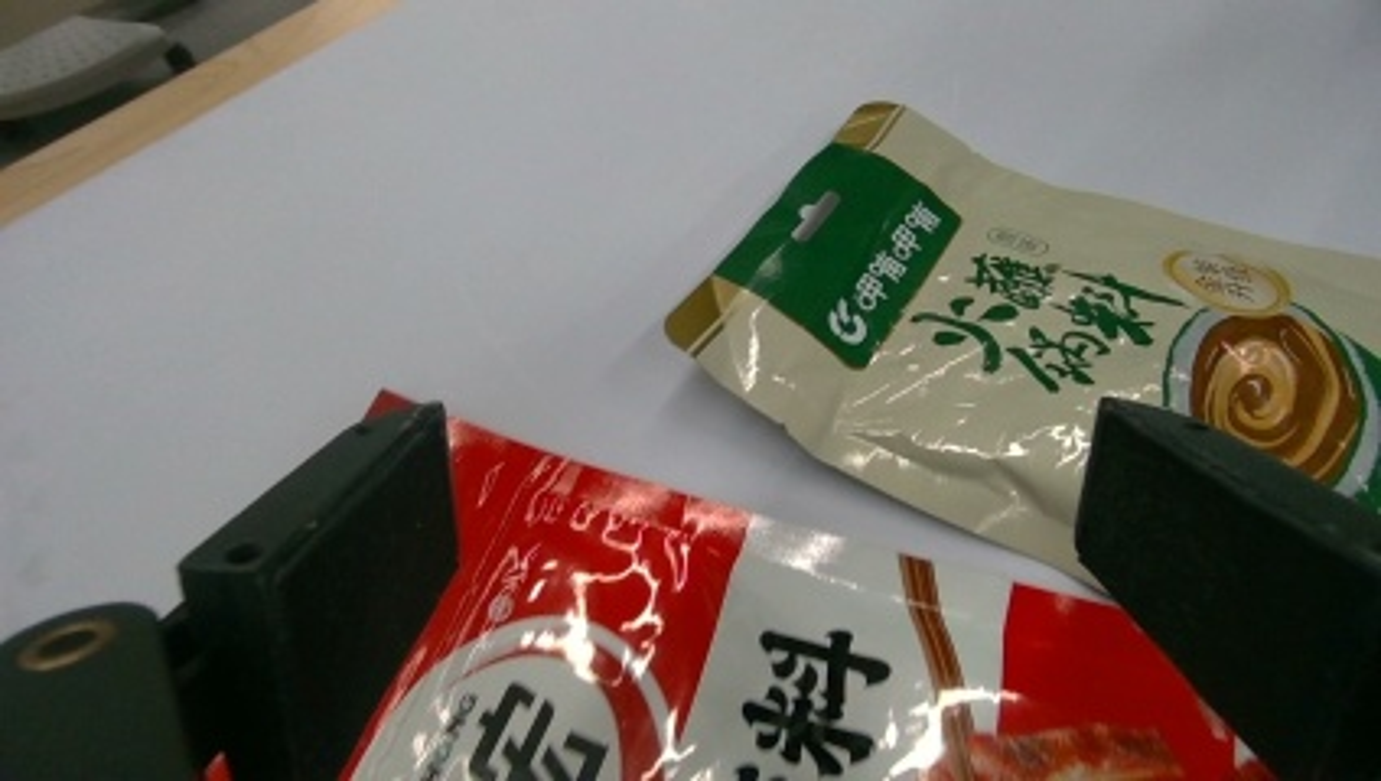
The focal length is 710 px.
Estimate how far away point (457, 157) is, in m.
0.27
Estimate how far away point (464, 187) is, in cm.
25.5
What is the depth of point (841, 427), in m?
0.18
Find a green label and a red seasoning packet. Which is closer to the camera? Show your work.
Green label: pixel (835, 255), depth ≈ 20.1 cm
Red seasoning packet: pixel (669, 639), depth ≈ 15.3 cm
Depths: 15.3 < 20.1
Closer: red seasoning packet
